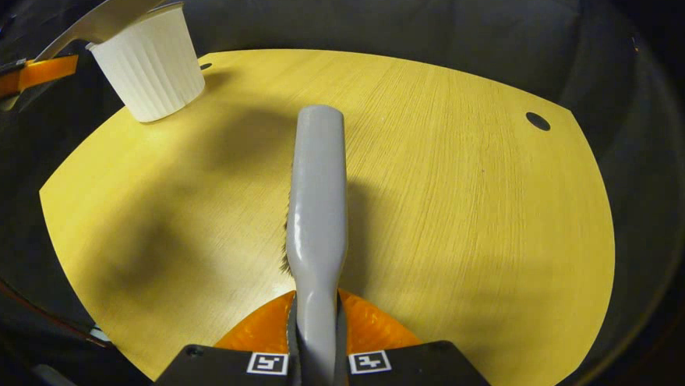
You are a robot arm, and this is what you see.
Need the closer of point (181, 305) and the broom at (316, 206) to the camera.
broom at (316, 206)
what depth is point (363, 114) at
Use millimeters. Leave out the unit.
293
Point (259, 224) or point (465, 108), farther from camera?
point (465, 108)
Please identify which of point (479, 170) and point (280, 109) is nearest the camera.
point (479, 170)
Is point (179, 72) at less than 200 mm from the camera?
nope
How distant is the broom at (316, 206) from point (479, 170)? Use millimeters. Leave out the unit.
197
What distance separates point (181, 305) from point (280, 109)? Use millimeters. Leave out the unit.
281
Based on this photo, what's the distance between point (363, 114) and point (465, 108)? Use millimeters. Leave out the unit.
152
